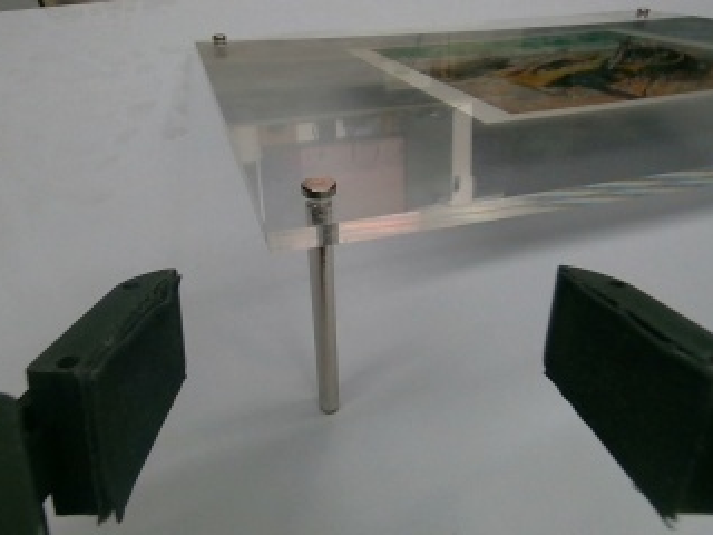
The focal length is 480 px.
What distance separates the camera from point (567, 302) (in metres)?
0.093

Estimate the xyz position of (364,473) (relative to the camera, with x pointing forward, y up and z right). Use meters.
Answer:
(0.131, -0.056, 0.002)

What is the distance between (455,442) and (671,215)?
156mm

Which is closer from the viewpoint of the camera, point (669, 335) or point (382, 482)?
point (669, 335)

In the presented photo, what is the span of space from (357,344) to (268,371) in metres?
0.031

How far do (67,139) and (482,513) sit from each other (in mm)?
233

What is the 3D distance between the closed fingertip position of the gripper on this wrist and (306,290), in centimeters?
6.3

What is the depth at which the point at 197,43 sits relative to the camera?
0.296 metres

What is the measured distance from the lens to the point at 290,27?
12.86 inches

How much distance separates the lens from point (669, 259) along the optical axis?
204 mm

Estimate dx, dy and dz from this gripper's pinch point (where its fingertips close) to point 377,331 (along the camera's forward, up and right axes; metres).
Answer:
(0.052, -0.015, 0.007)

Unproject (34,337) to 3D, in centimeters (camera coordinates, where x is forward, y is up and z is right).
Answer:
(14.7, -2.3, -10.5)

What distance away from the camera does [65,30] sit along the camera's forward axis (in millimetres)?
299

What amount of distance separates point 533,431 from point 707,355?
83 millimetres

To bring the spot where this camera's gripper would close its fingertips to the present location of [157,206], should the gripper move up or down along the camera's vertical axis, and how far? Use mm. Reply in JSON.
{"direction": "up", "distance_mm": 32}

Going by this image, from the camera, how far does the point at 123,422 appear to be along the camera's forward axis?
0.223 ft

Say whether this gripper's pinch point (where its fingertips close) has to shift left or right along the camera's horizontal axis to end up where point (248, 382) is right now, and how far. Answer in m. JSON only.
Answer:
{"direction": "left", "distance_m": 0.033}

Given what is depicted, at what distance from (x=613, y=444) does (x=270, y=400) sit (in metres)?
0.091

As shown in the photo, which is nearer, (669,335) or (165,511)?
(669,335)

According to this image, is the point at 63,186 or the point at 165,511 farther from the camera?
the point at 63,186

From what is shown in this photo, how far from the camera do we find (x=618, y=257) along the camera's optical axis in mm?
202

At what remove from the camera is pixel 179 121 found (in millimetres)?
239

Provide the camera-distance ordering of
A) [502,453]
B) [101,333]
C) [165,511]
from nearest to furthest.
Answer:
[101,333] < [165,511] < [502,453]

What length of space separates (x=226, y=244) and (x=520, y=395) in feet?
0.382

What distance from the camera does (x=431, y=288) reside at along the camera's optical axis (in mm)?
180

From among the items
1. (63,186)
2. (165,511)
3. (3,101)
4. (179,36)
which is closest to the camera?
(165,511)

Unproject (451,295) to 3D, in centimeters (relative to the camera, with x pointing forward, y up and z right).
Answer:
(17.9, -1.0, 3.4)
